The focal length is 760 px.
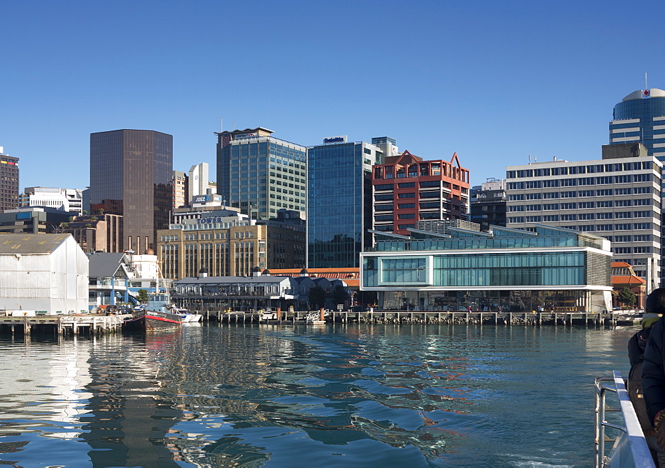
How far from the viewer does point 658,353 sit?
30.3ft

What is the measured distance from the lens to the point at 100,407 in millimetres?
33531

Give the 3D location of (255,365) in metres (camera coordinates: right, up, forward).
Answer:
(-5.31, -9.10, 52.28)

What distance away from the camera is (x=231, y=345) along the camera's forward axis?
242 feet

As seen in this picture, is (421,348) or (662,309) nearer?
(662,309)

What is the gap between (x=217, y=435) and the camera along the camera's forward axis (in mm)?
27359

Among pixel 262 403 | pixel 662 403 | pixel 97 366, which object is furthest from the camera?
pixel 97 366

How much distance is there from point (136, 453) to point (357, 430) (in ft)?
27.4

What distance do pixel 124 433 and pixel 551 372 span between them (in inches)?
1130

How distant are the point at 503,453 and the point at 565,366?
2740 cm

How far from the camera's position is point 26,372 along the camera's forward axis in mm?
47094

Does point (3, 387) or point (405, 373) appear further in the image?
point (405, 373)

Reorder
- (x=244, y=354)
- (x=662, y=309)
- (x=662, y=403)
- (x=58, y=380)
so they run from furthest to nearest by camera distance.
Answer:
(x=244, y=354) > (x=58, y=380) > (x=662, y=309) > (x=662, y=403)

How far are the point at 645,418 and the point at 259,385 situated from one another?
31.1m

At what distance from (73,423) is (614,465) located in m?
23.7

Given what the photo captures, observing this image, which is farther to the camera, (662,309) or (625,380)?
(625,380)

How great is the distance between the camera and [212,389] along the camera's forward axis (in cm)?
3925

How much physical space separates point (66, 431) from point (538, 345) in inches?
2131

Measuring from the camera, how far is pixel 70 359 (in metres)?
56.3

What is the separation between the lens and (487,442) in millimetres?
26953

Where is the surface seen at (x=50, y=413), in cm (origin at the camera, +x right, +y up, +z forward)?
(-1184, -755, 3181)

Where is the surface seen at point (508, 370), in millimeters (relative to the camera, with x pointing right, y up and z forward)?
(11292, -8752, 48562)

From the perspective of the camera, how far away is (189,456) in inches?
949
